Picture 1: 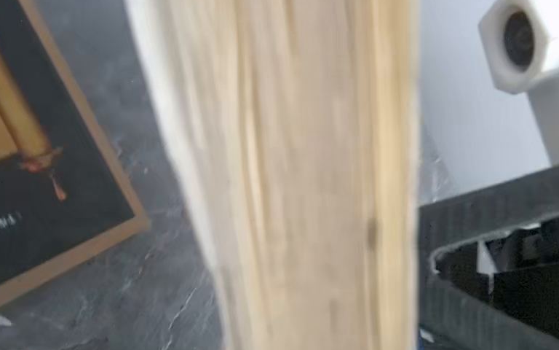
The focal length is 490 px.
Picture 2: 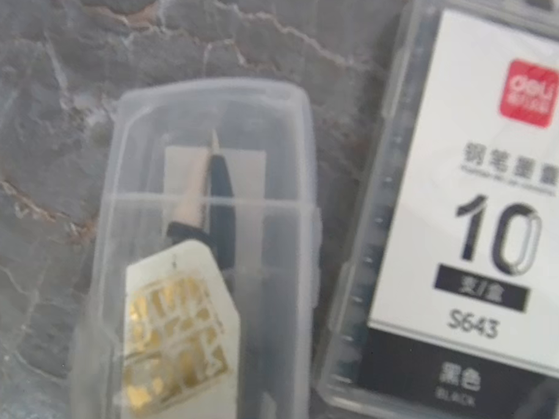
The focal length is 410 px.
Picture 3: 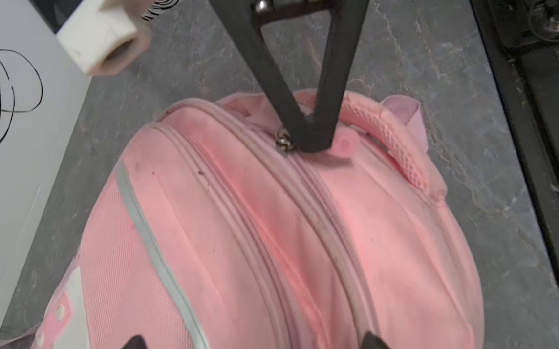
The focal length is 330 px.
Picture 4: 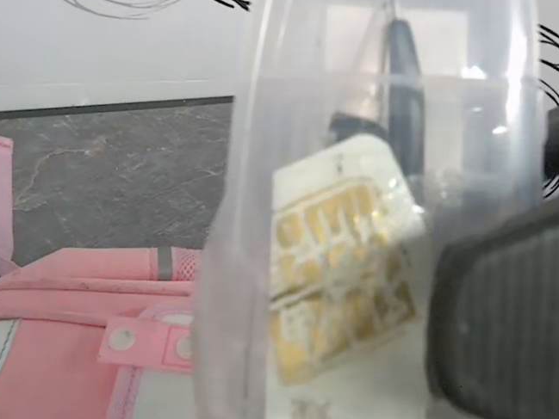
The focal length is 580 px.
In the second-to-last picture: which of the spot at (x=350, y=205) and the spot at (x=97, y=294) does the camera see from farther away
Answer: the spot at (x=97, y=294)
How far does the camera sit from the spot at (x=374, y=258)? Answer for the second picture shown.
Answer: 3.8 inches
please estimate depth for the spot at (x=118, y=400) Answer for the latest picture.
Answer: 11.7 inches
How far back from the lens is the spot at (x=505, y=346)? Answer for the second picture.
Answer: 4.0 inches
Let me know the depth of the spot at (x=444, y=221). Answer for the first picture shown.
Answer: 4.1 inches
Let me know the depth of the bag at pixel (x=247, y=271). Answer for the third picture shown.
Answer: 5.6 inches
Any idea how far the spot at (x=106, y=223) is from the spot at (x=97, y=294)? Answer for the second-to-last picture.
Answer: 1.6 inches
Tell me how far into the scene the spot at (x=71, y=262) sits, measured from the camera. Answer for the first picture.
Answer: 7.9 inches
